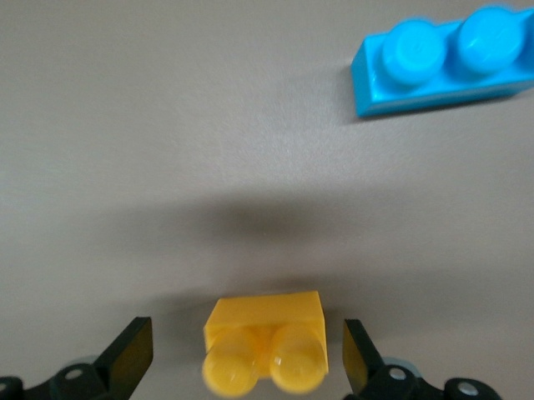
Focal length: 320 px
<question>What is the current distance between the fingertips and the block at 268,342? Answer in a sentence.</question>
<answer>The block at 268,342 sits 1.2 cm from the gripper's fingertips.</answer>
